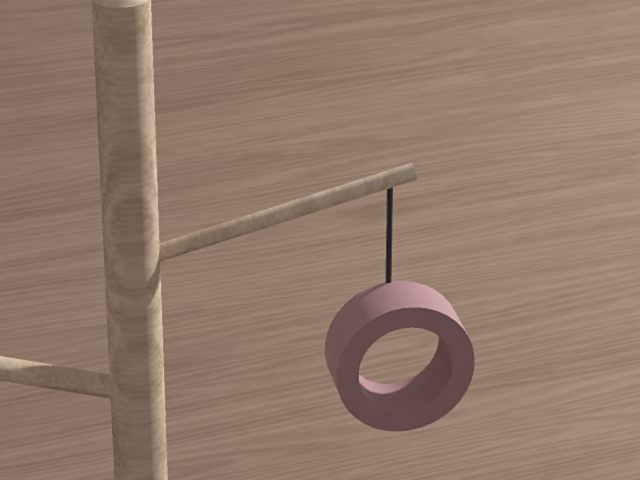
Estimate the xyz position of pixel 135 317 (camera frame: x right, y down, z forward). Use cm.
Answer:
(-6.0, 2.5, 73.8)

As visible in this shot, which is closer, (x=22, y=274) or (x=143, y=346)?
(x=143, y=346)

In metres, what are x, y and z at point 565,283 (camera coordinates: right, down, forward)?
(0.141, 0.025, 1.311)

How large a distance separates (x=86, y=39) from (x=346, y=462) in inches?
23.63

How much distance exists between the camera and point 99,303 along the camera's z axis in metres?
1.29

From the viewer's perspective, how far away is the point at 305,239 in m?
1.36

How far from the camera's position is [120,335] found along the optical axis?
0.74 metres

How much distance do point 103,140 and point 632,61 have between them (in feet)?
3.12

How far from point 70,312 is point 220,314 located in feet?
0.28

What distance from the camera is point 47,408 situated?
1.19 m

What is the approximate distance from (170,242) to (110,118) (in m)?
0.05

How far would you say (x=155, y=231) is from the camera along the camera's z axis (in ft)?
2.40

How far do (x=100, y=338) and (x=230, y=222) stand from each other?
20.70 inches

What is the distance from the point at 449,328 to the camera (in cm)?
75.0

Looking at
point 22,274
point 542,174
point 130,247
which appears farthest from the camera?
point 542,174

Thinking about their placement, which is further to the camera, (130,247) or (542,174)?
(542,174)

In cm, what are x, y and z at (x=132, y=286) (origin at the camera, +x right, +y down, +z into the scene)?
(-6.0, 1.5, 73.3)

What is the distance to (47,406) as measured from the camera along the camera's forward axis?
118.8 centimetres

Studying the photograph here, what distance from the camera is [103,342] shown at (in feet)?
4.10

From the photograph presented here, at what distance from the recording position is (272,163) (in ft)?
4.79

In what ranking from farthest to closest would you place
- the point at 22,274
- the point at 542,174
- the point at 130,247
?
the point at 542,174 > the point at 22,274 > the point at 130,247

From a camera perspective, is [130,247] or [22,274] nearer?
[130,247]
